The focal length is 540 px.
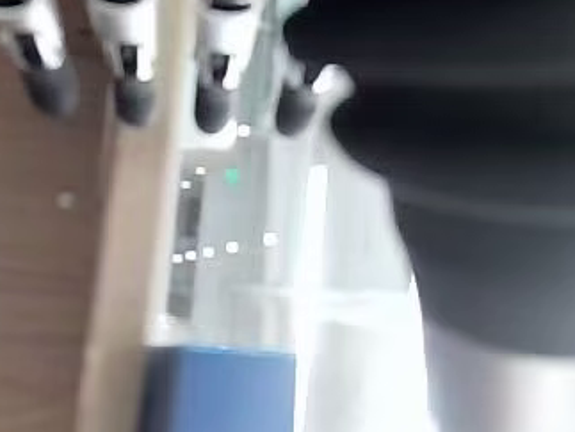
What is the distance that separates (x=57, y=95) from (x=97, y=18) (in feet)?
0.101

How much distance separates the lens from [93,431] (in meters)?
0.142

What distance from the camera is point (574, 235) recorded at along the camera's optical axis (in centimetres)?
6.8

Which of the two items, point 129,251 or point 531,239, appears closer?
point 531,239

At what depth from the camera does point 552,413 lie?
0.083 metres

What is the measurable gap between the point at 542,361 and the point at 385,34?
49 mm

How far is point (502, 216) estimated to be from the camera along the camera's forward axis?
0.068 meters

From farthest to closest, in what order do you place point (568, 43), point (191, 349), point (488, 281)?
point (191, 349)
point (488, 281)
point (568, 43)

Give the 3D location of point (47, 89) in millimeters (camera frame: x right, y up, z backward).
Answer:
(-63, 33, -134)

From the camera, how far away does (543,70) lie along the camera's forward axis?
2.07 inches

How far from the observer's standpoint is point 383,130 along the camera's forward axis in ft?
0.223

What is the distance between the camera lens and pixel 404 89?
0.214 feet

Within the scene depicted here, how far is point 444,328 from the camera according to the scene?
83 millimetres

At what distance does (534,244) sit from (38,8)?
4.01 inches

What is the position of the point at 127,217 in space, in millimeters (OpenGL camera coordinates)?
(-47, 0, -152)

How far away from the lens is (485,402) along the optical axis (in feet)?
0.280

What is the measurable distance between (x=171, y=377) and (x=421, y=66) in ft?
0.366

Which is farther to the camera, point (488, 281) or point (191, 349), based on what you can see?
point (191, 349)

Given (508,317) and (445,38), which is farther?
(508,317)

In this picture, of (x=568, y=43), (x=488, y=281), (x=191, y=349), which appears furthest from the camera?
(x=191, y=349)

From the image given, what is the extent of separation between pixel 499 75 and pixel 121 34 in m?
0.091

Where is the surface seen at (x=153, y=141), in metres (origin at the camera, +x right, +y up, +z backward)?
(-0.040, 0.022, -0.156)

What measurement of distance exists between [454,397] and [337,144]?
4.5 cm
